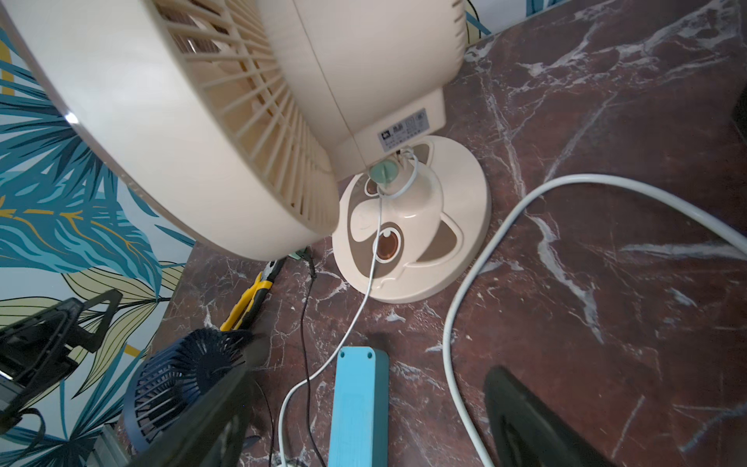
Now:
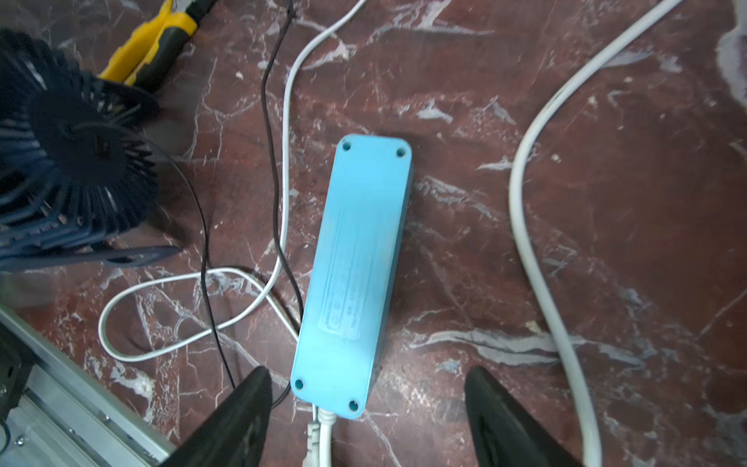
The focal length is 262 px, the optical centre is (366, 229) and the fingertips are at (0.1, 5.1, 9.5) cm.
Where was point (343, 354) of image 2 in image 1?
out of view
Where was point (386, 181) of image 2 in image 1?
[364, 376]
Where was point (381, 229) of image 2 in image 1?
[364, 411]
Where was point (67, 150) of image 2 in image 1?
[207, 385]
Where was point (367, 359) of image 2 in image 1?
out of view
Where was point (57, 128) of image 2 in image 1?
[205, 374]
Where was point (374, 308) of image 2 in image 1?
out of view
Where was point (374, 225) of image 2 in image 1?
[361, 408]
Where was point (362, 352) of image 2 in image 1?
out of view
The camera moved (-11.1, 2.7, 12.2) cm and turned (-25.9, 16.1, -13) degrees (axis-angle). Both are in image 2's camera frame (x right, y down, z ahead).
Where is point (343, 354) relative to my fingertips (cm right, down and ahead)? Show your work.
Same point in image 1: out of view, so can't triangulate
Depth ~ 16.0 cm
Right of the camera ~ -1.4 cm
Down from the camera ~ 7.1 cm
Offset = (right, down, depth) - fingertips = (-1.4, 7.1, 16.0) - (0.1, 5.1, 9.5) = (-1.5, 2.0, 6.5) cm
Is that point where the fingertips would close? no
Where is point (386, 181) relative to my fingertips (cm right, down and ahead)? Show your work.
Same point in image 1: (364, 376)
Lens distortion: small
Corrected for the turn = (364, 376) rotated by (25.9, -16.1, 13) degrees = (275, 237)
Parallax in x = 275 - 386 = -111 px
Pixels from centre = 275 - 366 = -91 px
Depth = (focal length * move right - pixels from centre * move ahead) / parallax = (262 * (-11.1) - (-91) * 12.2) / (-111) = (-2908.2 - (-1110.2)) / (-111) = -1798 / (-111) = 16.2 cm
Right of the camera ~ 1.2 cm
Down from the camera ~ -2.7 cm
Offset = (right, down, depth) - fingertips = (1.2, -2.7, 16.2) - (0.1, 5.1, 9.5) = (1.1, -7.8, 6.7) cm
Is that point where the fingertips would close? no
